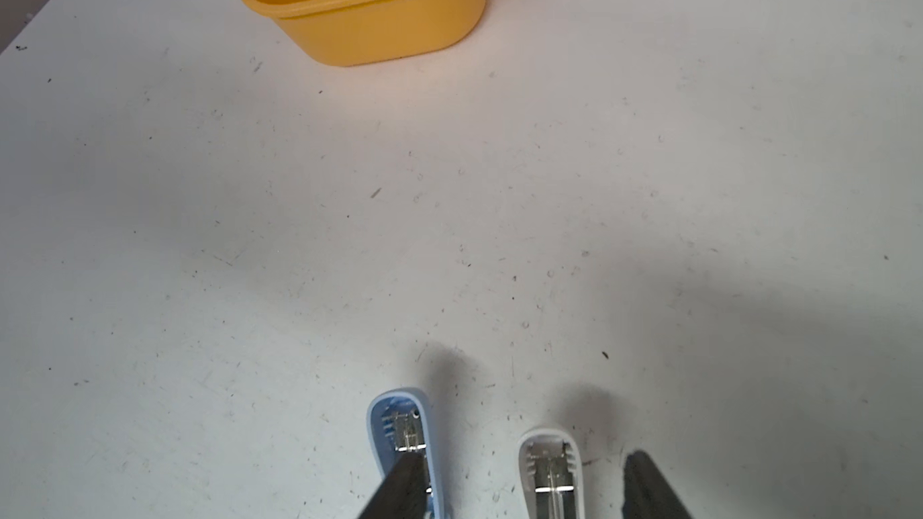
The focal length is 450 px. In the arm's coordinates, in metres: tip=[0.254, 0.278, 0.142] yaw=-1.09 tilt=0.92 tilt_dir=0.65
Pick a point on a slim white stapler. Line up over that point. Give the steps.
Slim white stapler: at (554, 489)
Going straight down, the gripper lands at: (576, 452)
Gap right in the picture: about -0.011 m
Gap up in the picture: about -0.013 m
Picture right, in the arm's axes = (cos(yaw), sin(yaw)) = (cos(-1.09), sin(-1.09)) = (0.462, -0.887)
Picture up, in the arm's axes = (-sin(yaw), cos(yaw)) = (0.887, 0.462)
Move = gap right * picture right + gap up * picture up = -0.011 * (0.462, -0.887) + (-0.013) * (0.887, 0.462) = (-0.017, 0.004) m
Target = tip + move = (0.254, 0.278) + (-0.017, 0.004) = (0.237, 0.282) m
Distance to move = sqrt((-0.017)^2 + 0.004^2) = 0.017 m
Lined up to begin with (within 0.02 m)? 0.017 < 0.02, so yes
